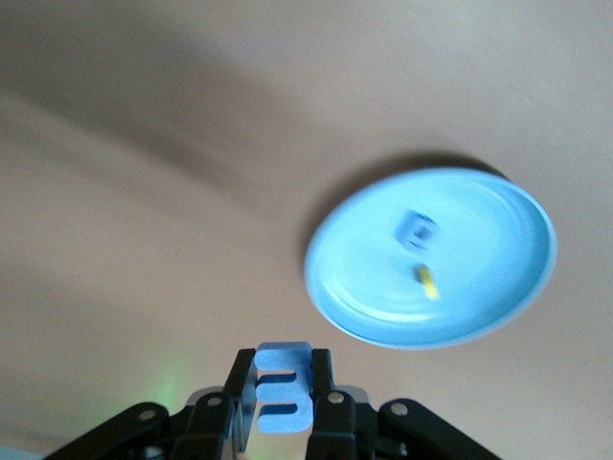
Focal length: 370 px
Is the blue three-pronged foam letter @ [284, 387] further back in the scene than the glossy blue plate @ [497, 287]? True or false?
False.

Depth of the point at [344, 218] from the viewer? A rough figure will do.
285 millimeters from the camera.

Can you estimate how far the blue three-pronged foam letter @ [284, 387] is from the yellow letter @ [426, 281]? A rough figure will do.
roughly 209 millimeters

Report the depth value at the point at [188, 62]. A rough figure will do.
About 235 millimeters from the camera.

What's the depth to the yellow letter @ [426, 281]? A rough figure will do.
319 millimeters.

